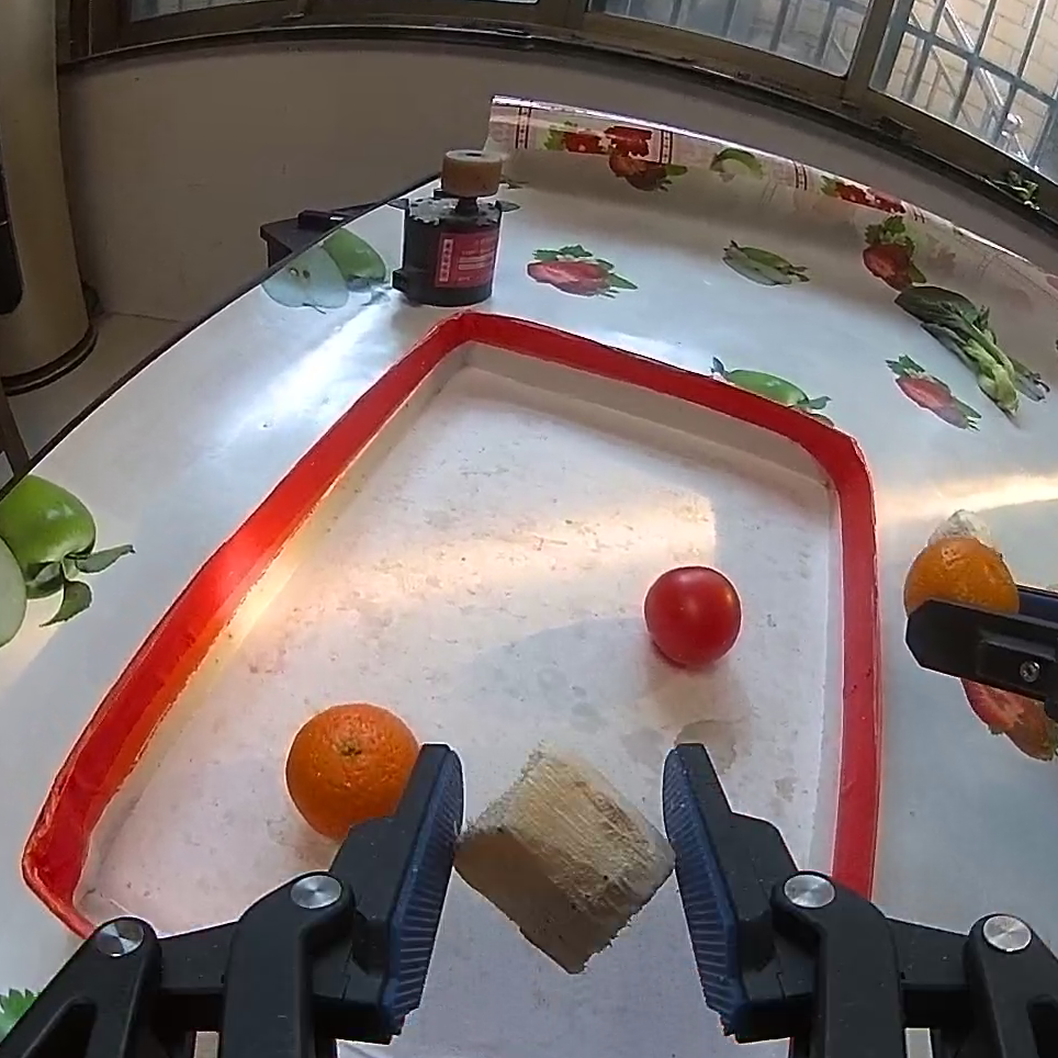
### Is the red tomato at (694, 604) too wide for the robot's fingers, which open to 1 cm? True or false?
true

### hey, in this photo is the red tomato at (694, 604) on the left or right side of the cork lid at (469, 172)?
right

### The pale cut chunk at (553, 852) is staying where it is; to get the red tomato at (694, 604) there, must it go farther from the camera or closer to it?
closer

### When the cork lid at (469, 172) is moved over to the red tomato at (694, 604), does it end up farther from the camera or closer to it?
closer

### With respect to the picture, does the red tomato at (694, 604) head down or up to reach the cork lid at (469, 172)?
up

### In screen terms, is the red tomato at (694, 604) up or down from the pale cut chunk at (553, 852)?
up

